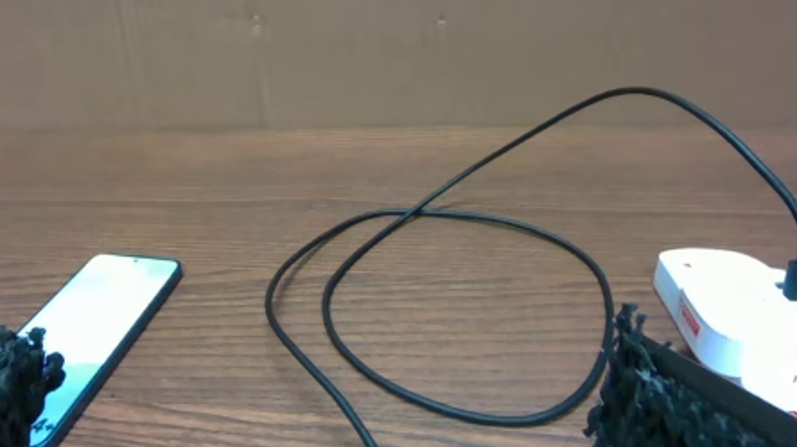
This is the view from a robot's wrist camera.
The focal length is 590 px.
Along the approach direction, how far must the gripper still advance to reach the phone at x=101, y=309?
About 9.1 inches

Identify whether the phone is left or right of the gripper in the image.
Left

